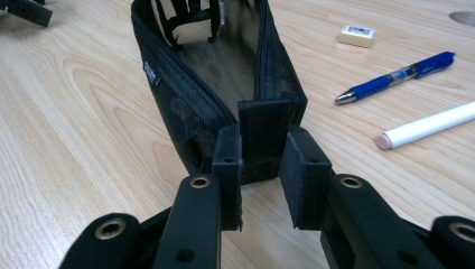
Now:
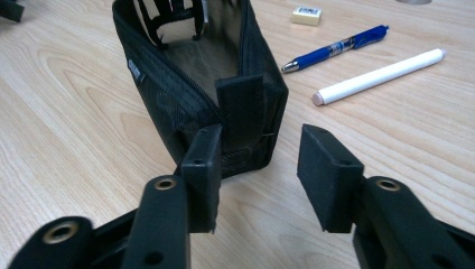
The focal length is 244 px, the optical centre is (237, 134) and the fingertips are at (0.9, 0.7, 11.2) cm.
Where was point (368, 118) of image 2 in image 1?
[445, 169]
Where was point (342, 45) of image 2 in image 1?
[404, 74]
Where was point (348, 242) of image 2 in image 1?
out of view
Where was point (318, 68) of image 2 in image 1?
[376, 100]
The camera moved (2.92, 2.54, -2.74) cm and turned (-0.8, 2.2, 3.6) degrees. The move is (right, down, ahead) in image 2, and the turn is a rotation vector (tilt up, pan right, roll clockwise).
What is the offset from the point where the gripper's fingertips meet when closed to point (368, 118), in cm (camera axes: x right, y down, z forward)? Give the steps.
Same point in image 1: (445, 169)
Lens distortion: small
Corrected for the turn = (445, 169) rotated by (0.8, -2.2, -3.6) degrees = (431, 152)
Disparity in x = 431 − 368 = 63 px
Pixels from centre = 431 − 237 = 194 px
Depth = (focal length × move right − pixels from centre × move ahead) ÷ disparity = (244 × 2.92 − 194 × (-2.74)) ÷ 63 = (712.48 − (-531.56)) ÷ 63 = 1244.04 ÷ 63 = 19.7 cm
Right of the camera = (x − centre x) × depth ÷ focal length = (368 − 237) × 19.7 ÷ 244 = 10.6 cm
Down from the camera = (y − centre y) × depth ÷ focal length = (118 − 134) × 19.7 ÷ 244 = -1.3 cm
From the fingertips = (right, down, depth) − fingertips = (10.6, -1.3, 19.7) − (0.9, 0.7, 11.2) = (9.7, -2.0, 8.5) cm
Would closing now pinch that exact spot? no
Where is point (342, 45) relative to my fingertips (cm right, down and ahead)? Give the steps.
Same point in image 1: (404, 74)
Lens distortion: small
Corrected for the turn = (404, 74) rotated by (0.8, -2.2, -3.6) degrees = (387, 62)
Disparity in x = 387 − 342 = 45 px
Pixels from centre = 387 − 237 = 150 px
Depth = (focal length × move right − pixels from centre × move ahead) ÷ disparity = (244 × 2.92 − 150 × (-2.74)) ÷ 45 = (712.48 − (-411)) ÷ 45 = 1123.48 ÷ 45 = 25.0 cm
Right of the camera = (x − centre x) × depth ÷ focal length = (342 − 237) × 25.0 ÷ 244 = 10.8 cm
Down from the camera = (y − centre y) × depth ÷ focal length = (45 − 134) × 25.0 ÷ 244 = -9.1 cm
From the fingertips = (right, down, depth) − fingertips = (10.8, -9.1, 25.0) − (0.9, 0.7, 11.2) = (9.9, -9.8, 13.8) cm
Would closing now pinch that exact spot? no
